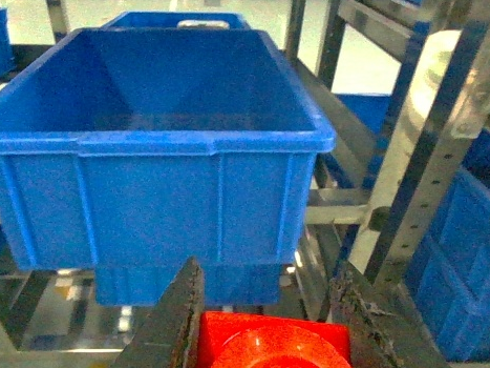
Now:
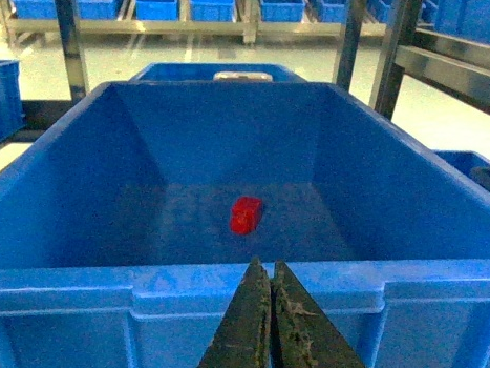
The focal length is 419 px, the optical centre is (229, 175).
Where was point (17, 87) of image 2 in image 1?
[6, 33]
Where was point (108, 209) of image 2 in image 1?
[82, 128]
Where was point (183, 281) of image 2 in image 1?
[105, 137]
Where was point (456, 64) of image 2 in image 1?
[375, 16]
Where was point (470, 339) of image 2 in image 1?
[275, 179]
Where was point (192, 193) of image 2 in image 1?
[152, 120]
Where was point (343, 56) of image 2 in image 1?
[293, 7]
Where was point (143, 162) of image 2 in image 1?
[112, 95]
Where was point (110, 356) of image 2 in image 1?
[69, 183]
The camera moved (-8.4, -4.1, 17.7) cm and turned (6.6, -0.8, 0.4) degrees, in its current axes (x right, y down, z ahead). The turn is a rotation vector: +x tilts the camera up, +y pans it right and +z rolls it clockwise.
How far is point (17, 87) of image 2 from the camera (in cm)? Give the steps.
Same point in image 1: (6, 33)
Lens distortion: small
Without the rotation = (6, 33) rotated by (-6.6, 0.8, -0.4) degrees = (19, 87)
Parallax in x = 19 - 17 = 2 px, too small to triangulate
Depth by eye ~ 102.3 cm
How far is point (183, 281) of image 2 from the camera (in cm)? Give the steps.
Same point in image 1: (105, 137)
Lens distortion: small
Without the rotation = (105, 137) rotated by (-6.6, 0.8, -0.4) degrees = (112, 186)
Parallax in y = 186 - 281 = -95 px
Pixels from centre = 186 - 175 = 11 px
Depth = (focal length * move down - pixels from centre * move ahead) / parallax = (419 * (-4.1) - 11 * 17.7) / (-95) = (-1717.9 - 194.7) / (-95) = -1912.6 / (-95) = 20.1 cm
